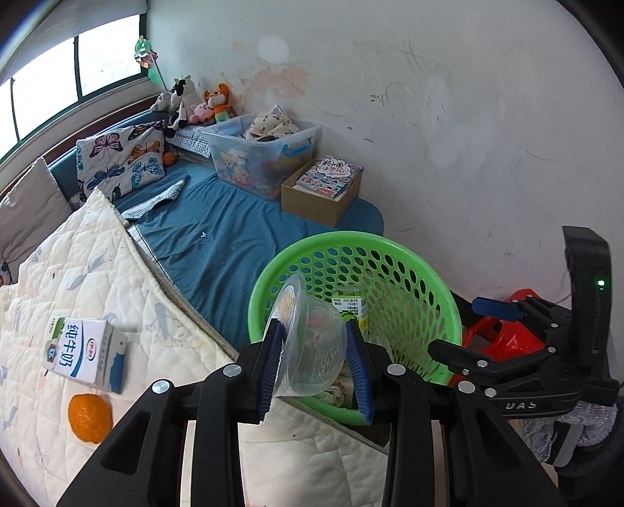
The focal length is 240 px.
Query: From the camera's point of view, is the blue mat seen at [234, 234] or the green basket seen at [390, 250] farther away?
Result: The blue mat.
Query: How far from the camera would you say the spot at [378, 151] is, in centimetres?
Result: About 77.8 centimetres.
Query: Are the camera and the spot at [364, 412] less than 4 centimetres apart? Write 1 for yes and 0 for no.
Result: 0
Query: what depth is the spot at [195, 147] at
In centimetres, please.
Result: About 104.8 centimetres.
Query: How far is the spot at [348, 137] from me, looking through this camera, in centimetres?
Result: About 81.2 centimetres.
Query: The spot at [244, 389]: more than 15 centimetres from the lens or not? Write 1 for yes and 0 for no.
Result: 0
